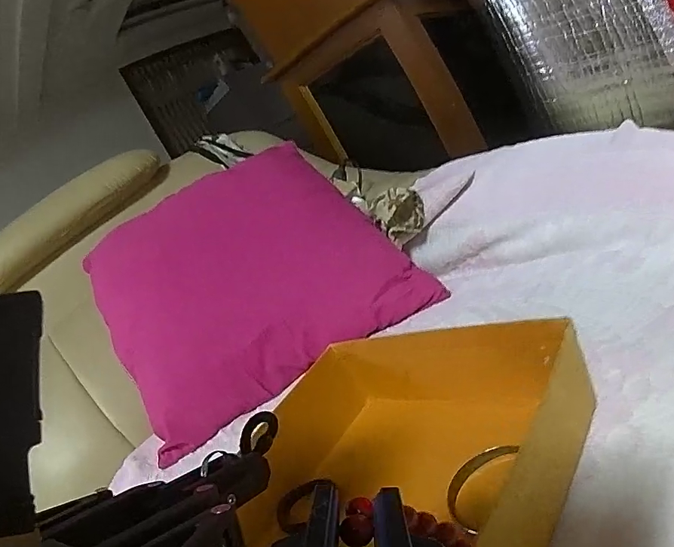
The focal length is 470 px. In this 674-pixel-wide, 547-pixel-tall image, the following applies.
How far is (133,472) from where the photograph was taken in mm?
519

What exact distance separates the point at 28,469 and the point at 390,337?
0.264 meters

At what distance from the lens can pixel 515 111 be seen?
3.124 ft

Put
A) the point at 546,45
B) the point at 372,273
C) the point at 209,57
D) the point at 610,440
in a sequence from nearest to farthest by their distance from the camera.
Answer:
the point at 610,440 < the point at 372,273 < the point at 546,45 < the point at 209,57

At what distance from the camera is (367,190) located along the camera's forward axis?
34.94 inches

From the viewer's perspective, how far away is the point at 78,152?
386.0 cm

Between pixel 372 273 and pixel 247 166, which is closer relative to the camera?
pixel 372 273

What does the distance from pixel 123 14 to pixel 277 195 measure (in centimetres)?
408.4

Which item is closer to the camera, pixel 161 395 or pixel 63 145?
pixel 161 395

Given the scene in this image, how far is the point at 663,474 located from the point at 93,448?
64.6cm

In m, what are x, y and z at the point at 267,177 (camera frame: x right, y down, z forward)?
(-0.100, -0.142, 0.664)

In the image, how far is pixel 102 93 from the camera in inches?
158.08

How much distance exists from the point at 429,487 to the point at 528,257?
353 mm

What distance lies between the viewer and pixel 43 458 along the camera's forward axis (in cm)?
53.5

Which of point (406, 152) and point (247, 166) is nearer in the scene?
point (247, 166)

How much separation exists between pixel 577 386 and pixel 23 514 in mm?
248

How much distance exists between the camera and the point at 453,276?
597 mm

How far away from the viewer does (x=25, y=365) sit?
92 mm

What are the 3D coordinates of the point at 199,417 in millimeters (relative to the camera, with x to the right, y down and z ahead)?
(-160, 161, 499)

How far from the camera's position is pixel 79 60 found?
12.127ft

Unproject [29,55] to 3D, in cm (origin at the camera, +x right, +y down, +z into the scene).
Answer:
(-246.1, -196.2, 289.5)

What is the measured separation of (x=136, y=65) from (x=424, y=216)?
475.3 centimetres

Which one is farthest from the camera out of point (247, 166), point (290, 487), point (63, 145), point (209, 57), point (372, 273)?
point (209, 57)
